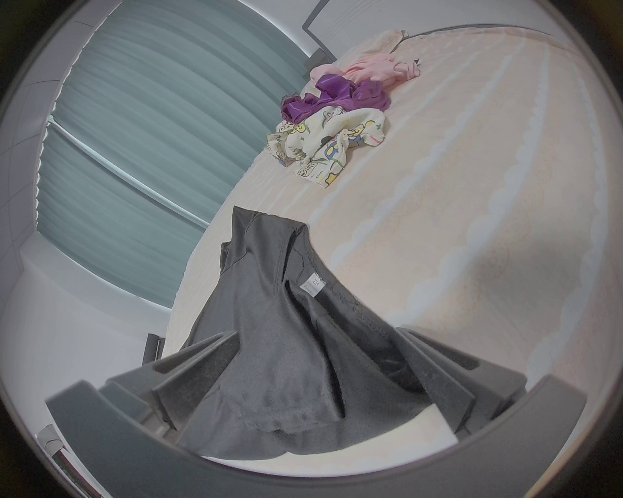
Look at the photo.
Between pixel (444, 222) and pixel (325, 106), the one more in the foreground is pixel (444, 222).
Out of pixel (440, 300) and pixel (172, 289), closest to the camera is pixel (440, 300).
Seen from the camera, pixel (454, 277) lies at a depth of 3.2 inches.
The depth of pixel (264, 123) minus the depth of pixel (412, 171) comes out to 41.8 inches.
